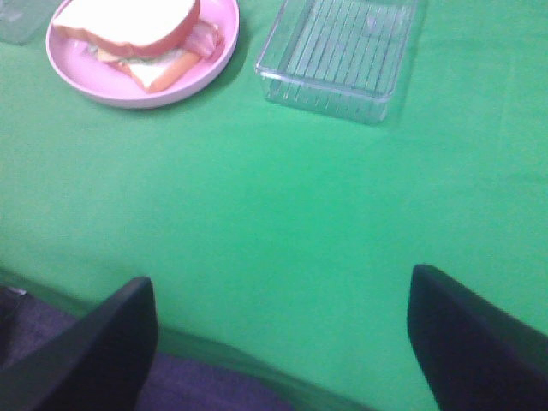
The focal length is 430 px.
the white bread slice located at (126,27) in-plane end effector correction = Left: 14.0 cm / up: 7.0 cm.
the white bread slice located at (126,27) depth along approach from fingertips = 36.4 cm.
